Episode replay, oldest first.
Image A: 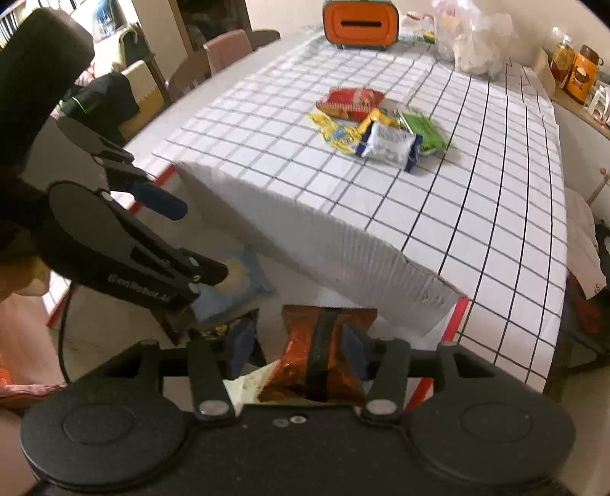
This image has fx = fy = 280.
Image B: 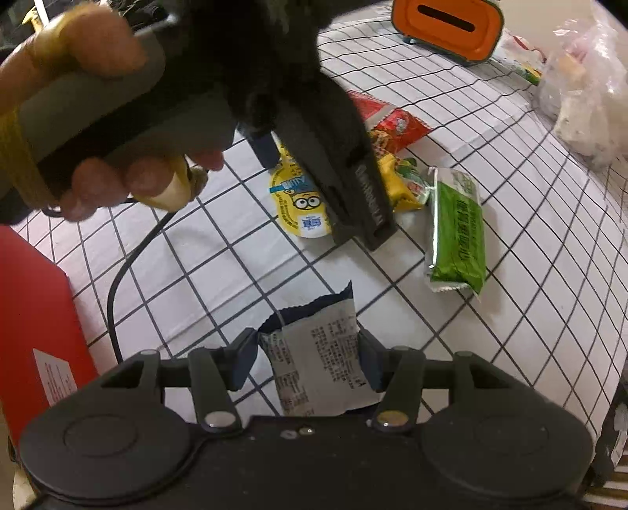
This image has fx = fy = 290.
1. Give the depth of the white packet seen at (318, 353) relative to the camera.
Roughly 5.2 inches.
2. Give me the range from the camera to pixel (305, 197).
Roughly 8.4 inches.
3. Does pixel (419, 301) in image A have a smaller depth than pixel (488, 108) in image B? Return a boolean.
True
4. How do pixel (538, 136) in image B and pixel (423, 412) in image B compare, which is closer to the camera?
Pixel (423, 412) in image B.
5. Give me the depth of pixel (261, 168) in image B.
Roughly 9.4 inches.
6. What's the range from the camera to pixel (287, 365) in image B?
Roughly 5.2 inches.
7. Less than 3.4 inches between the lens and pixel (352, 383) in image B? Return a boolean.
False
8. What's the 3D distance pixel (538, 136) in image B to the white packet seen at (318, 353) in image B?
Roughly 17.3 inches.
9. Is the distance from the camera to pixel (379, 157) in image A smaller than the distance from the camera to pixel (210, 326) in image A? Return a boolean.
False
